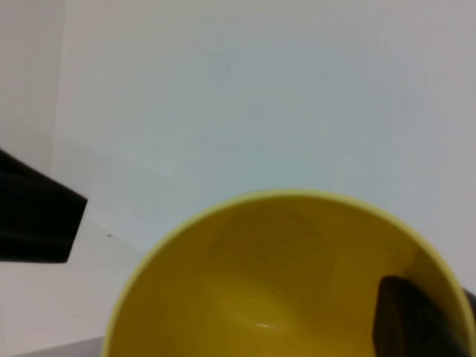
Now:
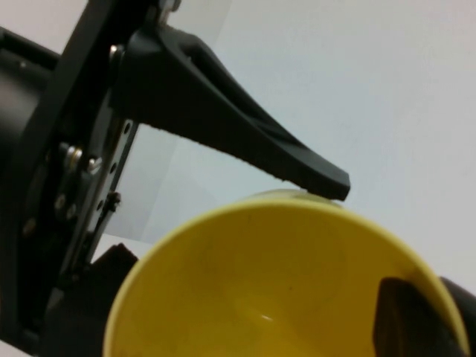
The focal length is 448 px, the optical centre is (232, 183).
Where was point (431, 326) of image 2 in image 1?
on the gripper
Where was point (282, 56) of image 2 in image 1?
out of view
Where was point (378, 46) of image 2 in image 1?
out of view
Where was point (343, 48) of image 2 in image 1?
out of view
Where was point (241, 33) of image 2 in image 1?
out of view
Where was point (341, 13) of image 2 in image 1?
out of view
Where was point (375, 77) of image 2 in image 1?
out of view
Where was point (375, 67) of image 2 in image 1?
out of view
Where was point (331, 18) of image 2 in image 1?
out of view
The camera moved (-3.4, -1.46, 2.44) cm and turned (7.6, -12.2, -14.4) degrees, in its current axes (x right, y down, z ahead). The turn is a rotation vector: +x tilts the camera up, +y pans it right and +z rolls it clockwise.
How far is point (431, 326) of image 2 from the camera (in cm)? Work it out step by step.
In image 1: it moves with the camera, so can't triangulate
Estimated depth ≈ 8.7 cm
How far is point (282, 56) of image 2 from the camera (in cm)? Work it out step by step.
In image 1: out of view, so can't triangulate
Estimated depth ≈ 67.9 cm
